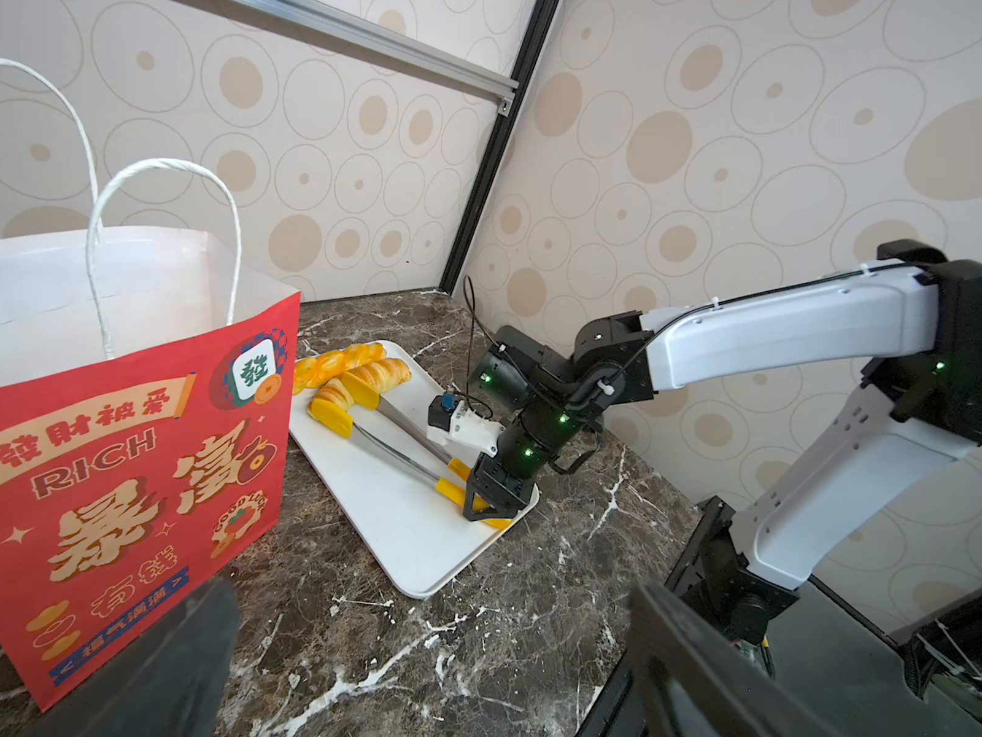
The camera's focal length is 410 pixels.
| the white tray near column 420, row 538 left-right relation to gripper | left |
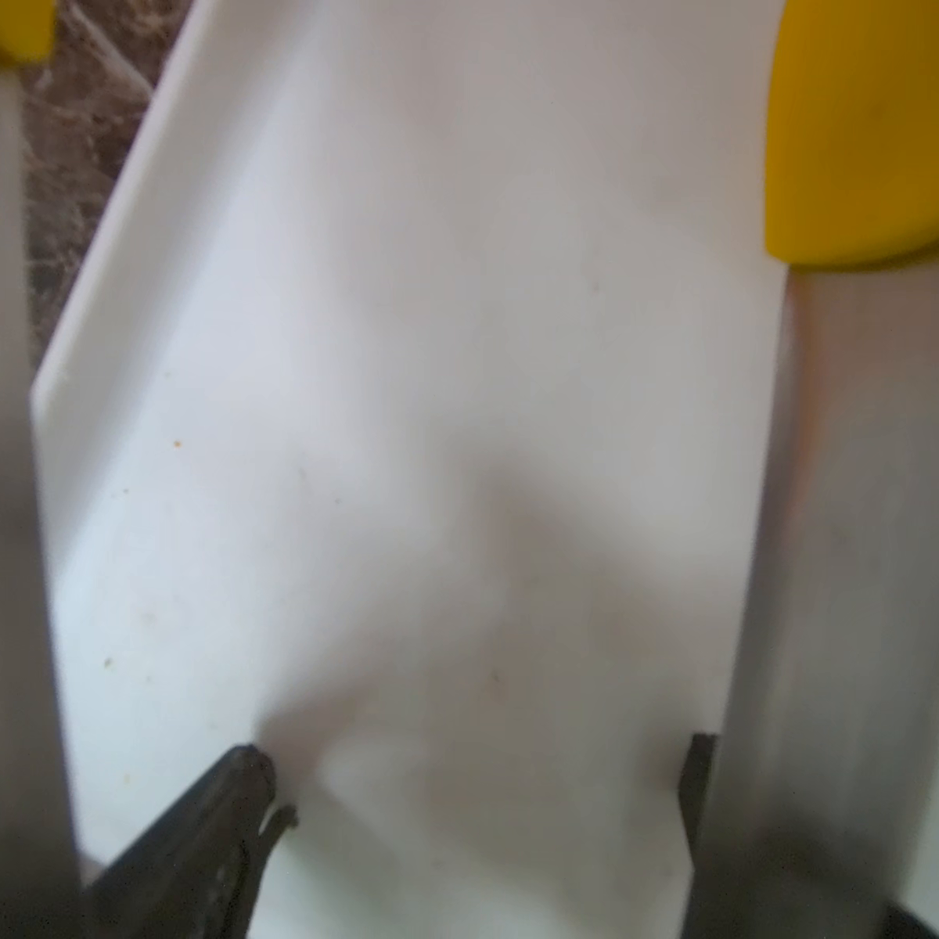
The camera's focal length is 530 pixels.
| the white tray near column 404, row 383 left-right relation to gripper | left |
